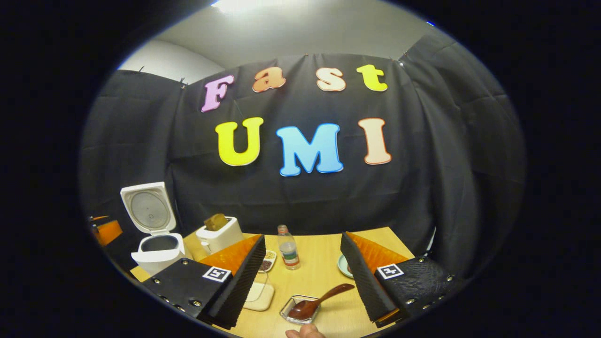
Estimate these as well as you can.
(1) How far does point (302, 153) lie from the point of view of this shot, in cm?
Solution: 79.8 cm
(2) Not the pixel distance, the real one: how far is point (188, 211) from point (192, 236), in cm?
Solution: 26.9 cm
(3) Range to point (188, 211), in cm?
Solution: 82.8 cm
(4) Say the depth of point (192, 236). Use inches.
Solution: 25.5 in
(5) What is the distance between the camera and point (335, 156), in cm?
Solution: 78.3 cm
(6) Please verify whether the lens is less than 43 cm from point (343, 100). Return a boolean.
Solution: False
